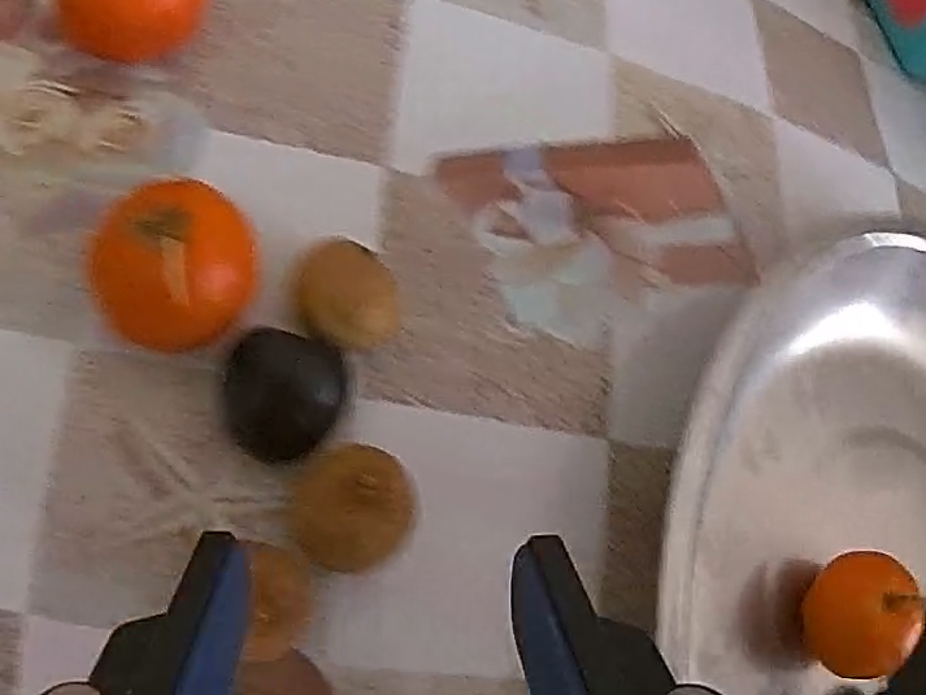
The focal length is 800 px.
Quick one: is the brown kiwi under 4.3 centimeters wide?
yep
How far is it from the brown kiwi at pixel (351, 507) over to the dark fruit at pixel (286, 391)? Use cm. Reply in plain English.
2.6 centimeters
